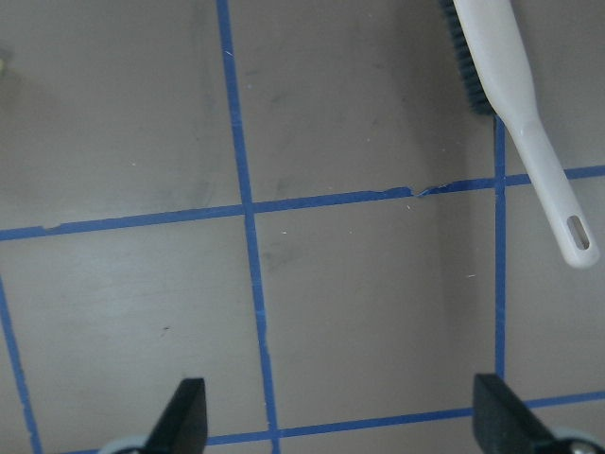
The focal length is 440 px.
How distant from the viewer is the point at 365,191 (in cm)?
41.2

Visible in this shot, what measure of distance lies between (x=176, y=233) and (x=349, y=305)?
182 millimetres

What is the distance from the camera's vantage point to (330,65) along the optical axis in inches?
15.29

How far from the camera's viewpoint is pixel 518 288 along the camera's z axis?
0.436 m

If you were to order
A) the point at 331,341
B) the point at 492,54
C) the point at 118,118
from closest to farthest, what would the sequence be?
the point at 492,54 → the point at 118,118 → the point at 331,341

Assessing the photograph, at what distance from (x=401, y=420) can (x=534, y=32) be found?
399 mm

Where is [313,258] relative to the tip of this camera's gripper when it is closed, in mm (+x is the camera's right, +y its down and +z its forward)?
(-6, -27, 263)

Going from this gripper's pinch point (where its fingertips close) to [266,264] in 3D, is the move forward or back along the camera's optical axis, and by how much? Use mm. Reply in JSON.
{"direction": "forward", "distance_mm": 263}

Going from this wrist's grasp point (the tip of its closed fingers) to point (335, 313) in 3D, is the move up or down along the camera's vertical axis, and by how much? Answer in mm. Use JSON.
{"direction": "down", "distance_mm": 29}

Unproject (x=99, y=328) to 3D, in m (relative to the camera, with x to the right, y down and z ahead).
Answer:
(-0.205, 0.103, 0.429)

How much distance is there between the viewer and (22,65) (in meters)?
0.379

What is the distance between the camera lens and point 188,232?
0.413m

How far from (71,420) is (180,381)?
0.122 metres

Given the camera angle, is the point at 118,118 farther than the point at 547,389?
No

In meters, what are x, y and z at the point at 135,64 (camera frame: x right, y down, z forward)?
(-0.151, -0.140, 0.382)

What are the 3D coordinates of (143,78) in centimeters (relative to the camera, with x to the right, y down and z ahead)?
(-14.5, -12.9, 38.5)

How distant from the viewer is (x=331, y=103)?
0.395 metres

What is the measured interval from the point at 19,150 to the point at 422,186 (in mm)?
370

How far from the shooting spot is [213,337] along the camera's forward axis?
1.428 ft

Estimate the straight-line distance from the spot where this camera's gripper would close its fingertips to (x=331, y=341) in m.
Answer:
0.287

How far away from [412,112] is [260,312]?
0.240 meters

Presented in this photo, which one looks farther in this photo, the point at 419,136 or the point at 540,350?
the point at 540,350

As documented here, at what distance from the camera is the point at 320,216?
0.415 metres

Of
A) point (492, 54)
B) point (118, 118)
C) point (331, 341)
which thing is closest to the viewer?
point (492, 54)

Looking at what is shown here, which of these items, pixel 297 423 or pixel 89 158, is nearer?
pixel 89 158

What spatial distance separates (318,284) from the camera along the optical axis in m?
0.428

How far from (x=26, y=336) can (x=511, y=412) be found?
457 mm
